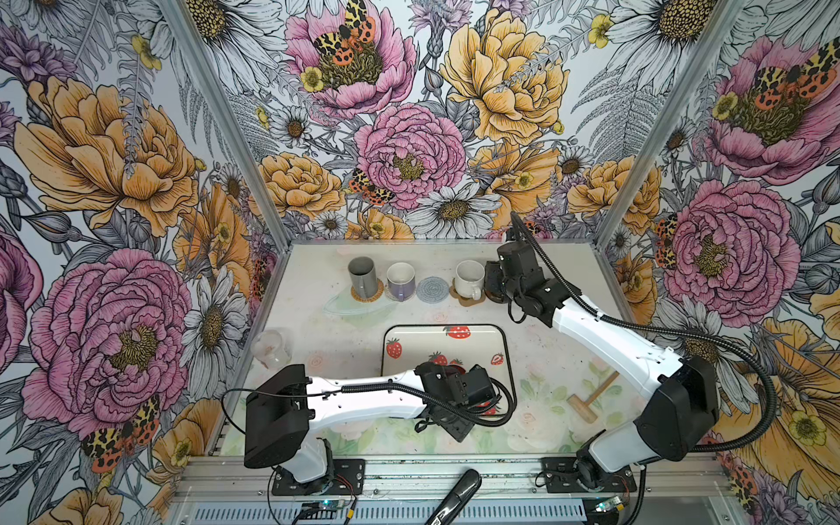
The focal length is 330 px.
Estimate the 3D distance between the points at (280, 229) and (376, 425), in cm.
77.9
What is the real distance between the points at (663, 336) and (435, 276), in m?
0.703
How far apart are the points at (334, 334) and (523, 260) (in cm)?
63.8
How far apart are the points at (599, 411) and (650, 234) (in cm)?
55.5
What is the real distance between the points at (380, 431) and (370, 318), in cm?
33.5
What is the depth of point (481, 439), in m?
0.806
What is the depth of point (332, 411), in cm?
44.4
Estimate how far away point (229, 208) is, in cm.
95.3
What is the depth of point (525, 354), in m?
0.952
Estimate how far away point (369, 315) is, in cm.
104.4
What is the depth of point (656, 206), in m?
0.993
